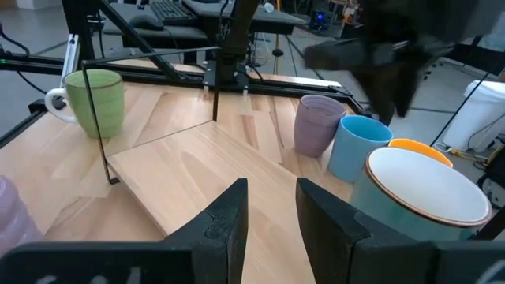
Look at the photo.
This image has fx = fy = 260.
If the photo is rotated 90 degrees clockwise, which ends up farther right: the lilac ribbed mug at pixel (319, 113) or the round blue handled mug at pixel (413, 192)? the lilac ribbed mug
If the left half of the photo were blacked out, could you still see the round blue handled mug at pixel (413, 192)? yes
Sideways bump of the round blue handled mug at pixel (413, 192) with the gripper: trailing edge is right or left, camera view? left
